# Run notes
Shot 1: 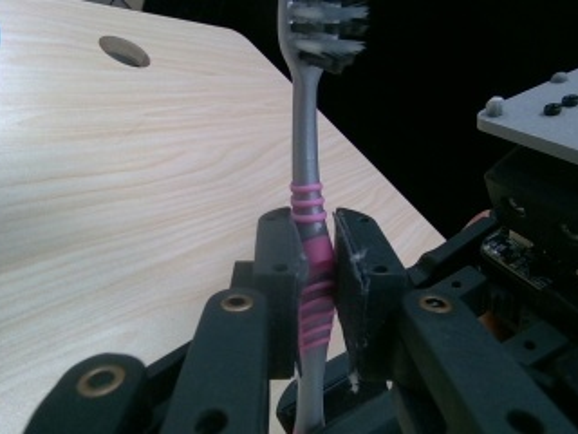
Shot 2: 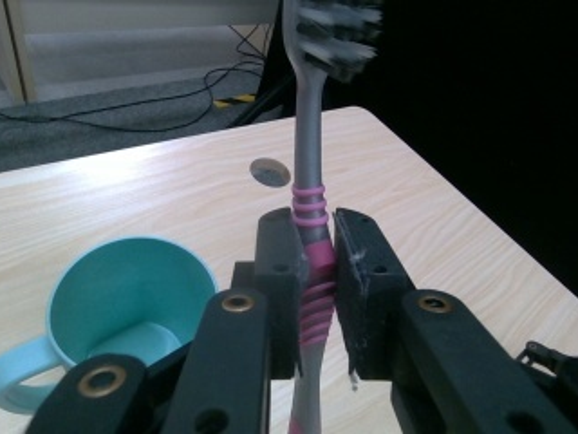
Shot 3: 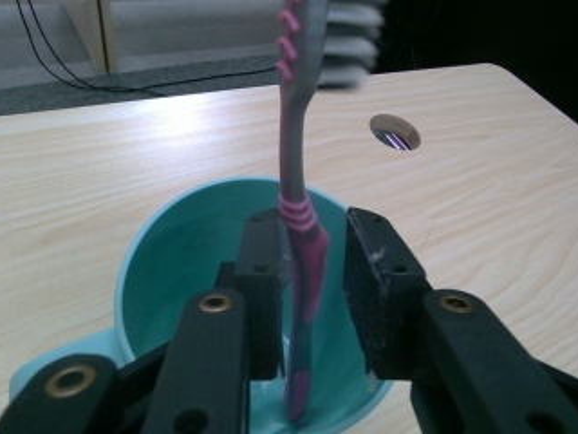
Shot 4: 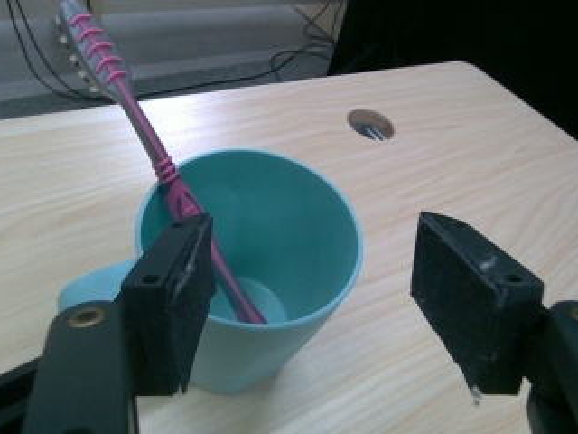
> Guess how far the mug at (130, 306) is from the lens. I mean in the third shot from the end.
Approximately 10.5 inches.
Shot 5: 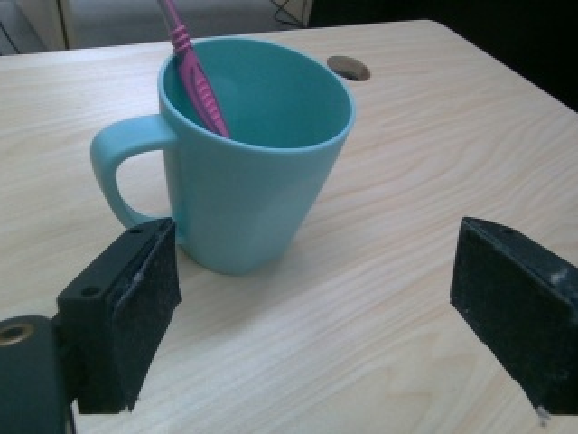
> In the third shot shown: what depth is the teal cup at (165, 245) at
Roughly 4.9 inches from the viewpoint.
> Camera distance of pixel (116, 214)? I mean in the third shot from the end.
9.3 inches or so.
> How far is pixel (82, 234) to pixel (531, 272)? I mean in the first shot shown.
Best guess: 8.7 inches.
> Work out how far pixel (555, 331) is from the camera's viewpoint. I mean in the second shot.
Close to 17.1 inches.
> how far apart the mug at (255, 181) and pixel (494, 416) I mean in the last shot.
About 7.0 inches, straight-line.
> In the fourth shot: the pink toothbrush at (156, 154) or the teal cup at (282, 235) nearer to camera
The pink toothbrush, by the look of it.
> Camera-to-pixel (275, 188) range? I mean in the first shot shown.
The depth is 14.4 inches.
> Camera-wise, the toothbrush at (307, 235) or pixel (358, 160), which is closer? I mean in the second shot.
The toothbrush at (307, 235), I think.
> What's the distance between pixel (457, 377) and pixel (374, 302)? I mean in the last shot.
Around 2.3 inches.
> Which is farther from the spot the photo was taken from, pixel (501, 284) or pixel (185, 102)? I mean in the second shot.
Pixel (185, 102), I'd say.
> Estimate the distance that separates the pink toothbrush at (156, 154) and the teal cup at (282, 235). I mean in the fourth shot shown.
Around 3.3 inches, point to point.
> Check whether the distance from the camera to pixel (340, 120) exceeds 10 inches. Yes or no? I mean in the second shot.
yes
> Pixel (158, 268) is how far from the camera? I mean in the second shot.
I'd say 9.8 inches.
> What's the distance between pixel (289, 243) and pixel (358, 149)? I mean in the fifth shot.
I get 5.2 inches.
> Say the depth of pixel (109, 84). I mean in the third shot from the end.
The camera is 52.1 inches from pixel (109, 84).
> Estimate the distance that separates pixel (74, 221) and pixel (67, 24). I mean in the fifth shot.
roughly 53.3 inches
